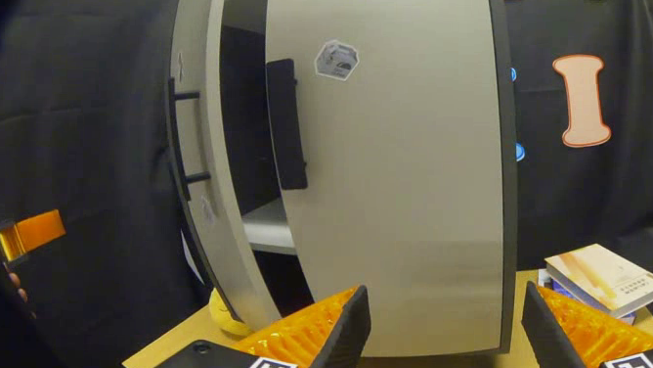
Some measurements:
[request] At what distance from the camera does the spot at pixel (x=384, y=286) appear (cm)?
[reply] 33.8 cm from the camera.
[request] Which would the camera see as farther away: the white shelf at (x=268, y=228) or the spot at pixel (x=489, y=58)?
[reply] Looks like the white shelf at (x=268, y=228).
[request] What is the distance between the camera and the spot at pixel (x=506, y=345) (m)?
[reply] Somewhere near 0.331 m.
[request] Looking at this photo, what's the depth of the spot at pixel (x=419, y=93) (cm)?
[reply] Looks like 26.7 cm.
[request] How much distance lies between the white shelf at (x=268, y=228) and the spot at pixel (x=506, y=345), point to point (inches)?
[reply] approx 17.7 in
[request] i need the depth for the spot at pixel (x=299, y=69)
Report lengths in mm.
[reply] 286 mm from the camera.
